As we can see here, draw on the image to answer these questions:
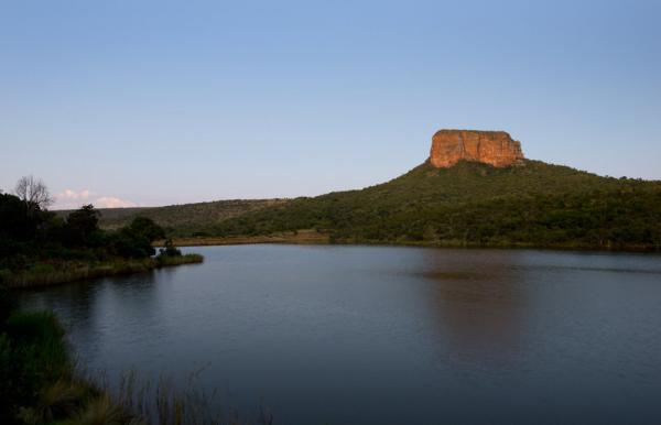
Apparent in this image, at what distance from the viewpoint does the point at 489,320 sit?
80.8ft

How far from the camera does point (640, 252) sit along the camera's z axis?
62188mm

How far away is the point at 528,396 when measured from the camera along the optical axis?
14.4 meters

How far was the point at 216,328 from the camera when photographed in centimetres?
2372

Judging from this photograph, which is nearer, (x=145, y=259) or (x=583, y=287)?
(x=583, y=287)

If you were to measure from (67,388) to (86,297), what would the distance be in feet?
74.6

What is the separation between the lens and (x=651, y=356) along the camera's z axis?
60.6ft

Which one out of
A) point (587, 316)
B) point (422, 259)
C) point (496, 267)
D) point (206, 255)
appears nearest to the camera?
point (587, 316)

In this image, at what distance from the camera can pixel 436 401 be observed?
1418cm

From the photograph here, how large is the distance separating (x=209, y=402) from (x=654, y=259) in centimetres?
5295

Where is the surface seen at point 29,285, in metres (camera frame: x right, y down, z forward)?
(-19.87, 4.83, 36.06)

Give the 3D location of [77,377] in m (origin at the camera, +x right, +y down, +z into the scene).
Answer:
(-6.29, 4.10, 13.61)

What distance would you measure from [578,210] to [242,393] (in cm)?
7211

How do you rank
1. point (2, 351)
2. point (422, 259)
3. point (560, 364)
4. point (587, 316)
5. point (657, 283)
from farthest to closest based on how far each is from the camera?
point (422, 259) → point (657, 283) → point (587, 316) → point (560, 364) → point (2, 351)

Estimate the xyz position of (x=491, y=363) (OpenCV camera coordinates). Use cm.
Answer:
(518, 486, 1755)

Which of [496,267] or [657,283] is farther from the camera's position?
[496,267]

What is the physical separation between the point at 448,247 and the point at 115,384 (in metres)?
66.6

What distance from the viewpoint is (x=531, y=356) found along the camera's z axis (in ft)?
61.1

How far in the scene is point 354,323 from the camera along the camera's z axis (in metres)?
24.7

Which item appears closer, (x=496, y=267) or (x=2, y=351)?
(x=2, y=351)

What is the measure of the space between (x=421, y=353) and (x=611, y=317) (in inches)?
463

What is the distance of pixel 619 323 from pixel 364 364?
43.5 ft

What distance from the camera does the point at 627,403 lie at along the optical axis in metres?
14.0
